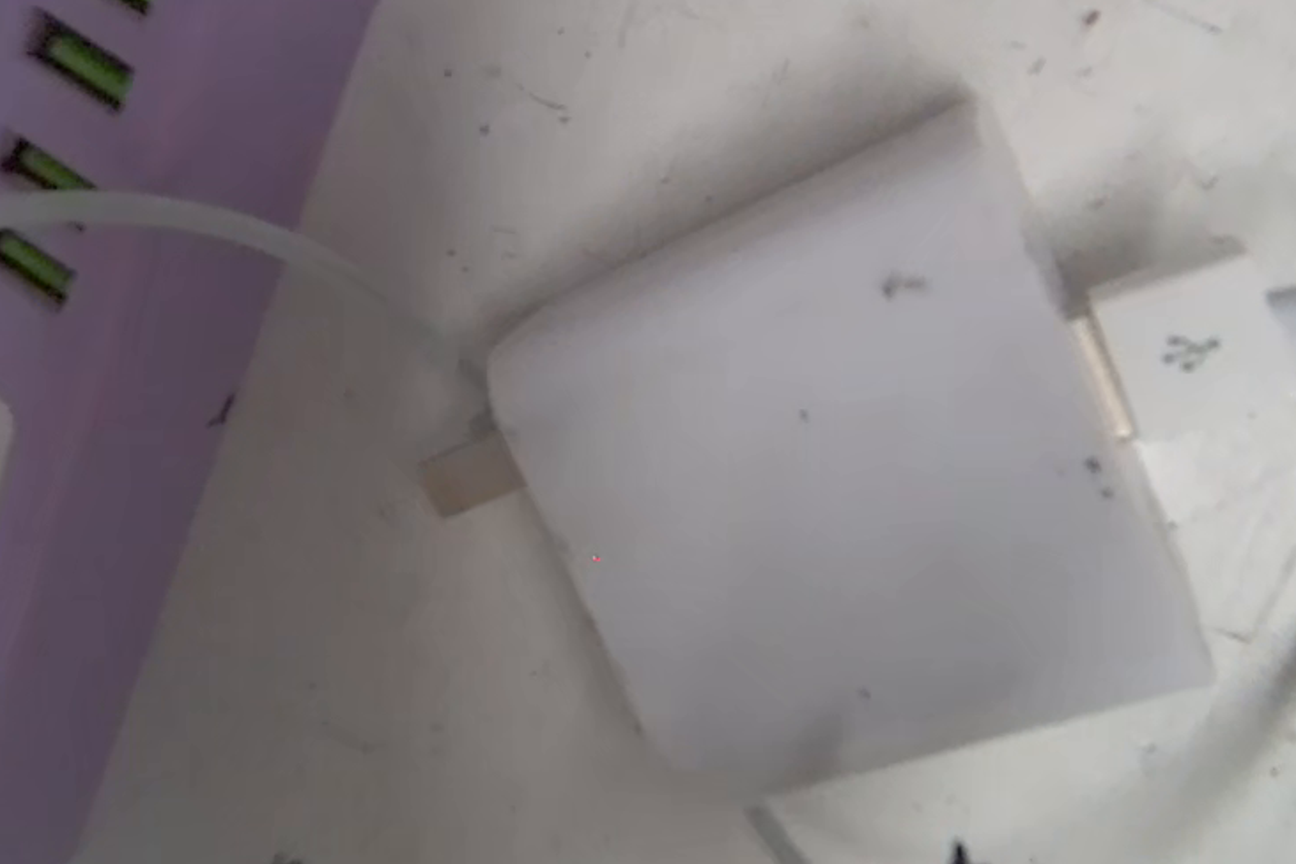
Suppose someone at the camera is told the white plug is leftward of the purple power strip. Were they told the truth?
[1] no
[2] yes

1

Someone sees this photo reflected in a mirror. Which half, left or right, should they look at to find the purple power strip?
[1] left
[2] right

2

Which side, right or left, should the arm veer to deliberately nudge the white plug?
[1] left
[2] right

2

